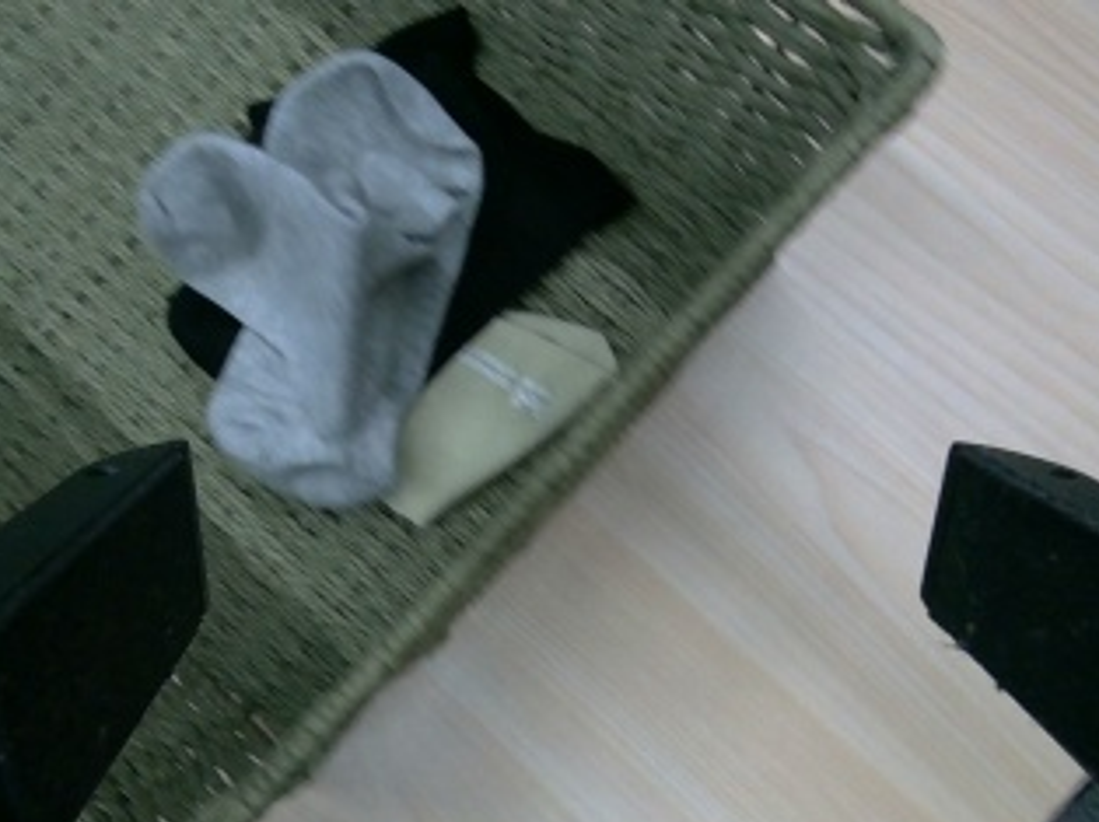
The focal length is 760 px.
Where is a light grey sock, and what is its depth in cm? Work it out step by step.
Position in the image: (313, 232)
Opposite edges: (230, 455), (355, 54)
Span in the image = √((355 - 230)² + (455 - 54)²) = 420 px
Actual span ≈ 12.9 cm
Distance = focal length × actual span / span in the image = 760 × 12.9 / 420 = 23.3 cm
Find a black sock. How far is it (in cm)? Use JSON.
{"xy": [554, 197], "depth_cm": 27.1}
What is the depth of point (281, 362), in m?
0.241
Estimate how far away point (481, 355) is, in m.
0.260
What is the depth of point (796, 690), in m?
0.263
